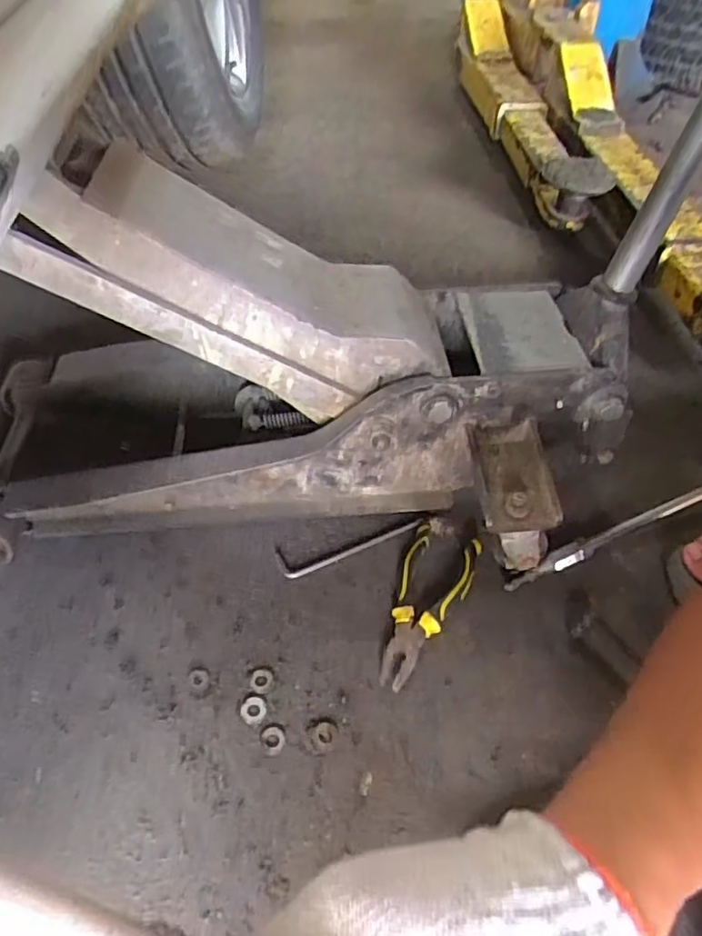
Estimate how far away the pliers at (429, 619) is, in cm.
66.2
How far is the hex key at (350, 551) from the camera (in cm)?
72.3
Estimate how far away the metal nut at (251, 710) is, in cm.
59.4
